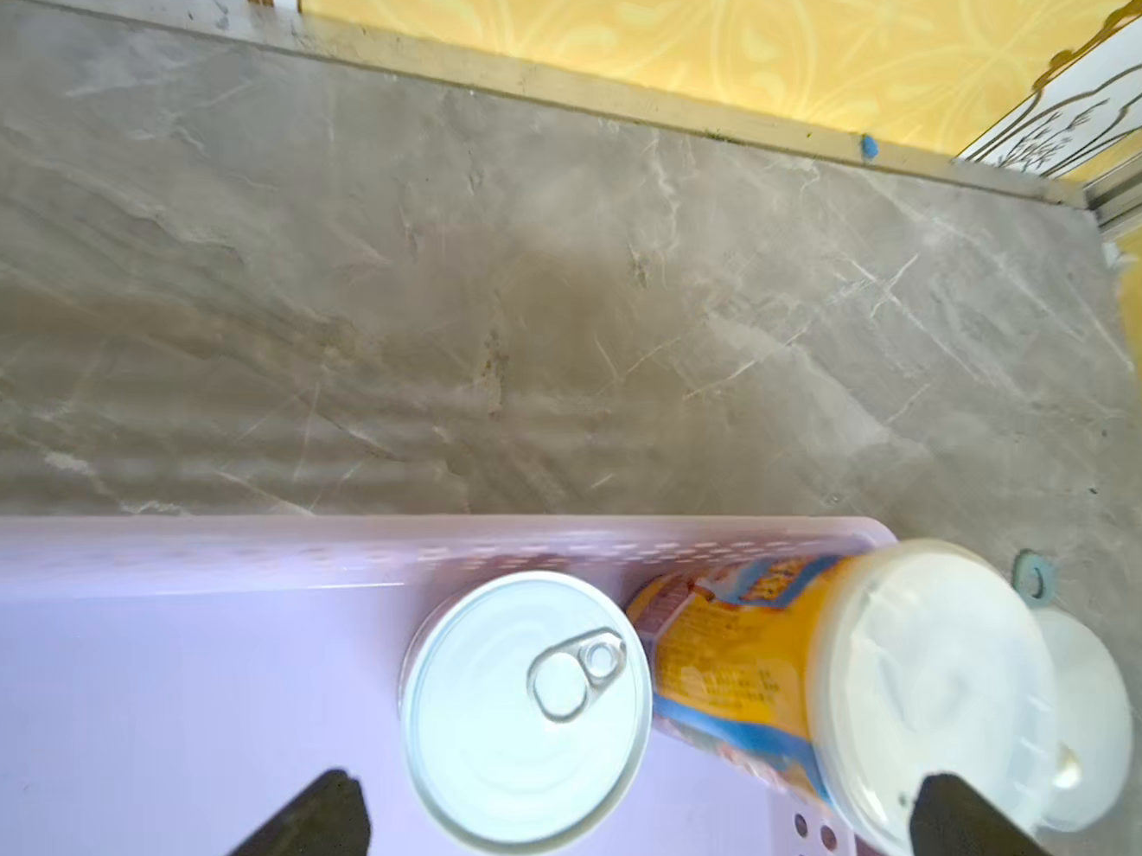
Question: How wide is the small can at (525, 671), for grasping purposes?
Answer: roughly 7.4 centimeters

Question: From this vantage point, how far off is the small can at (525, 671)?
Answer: Its depth is about 17.4 centimeters.

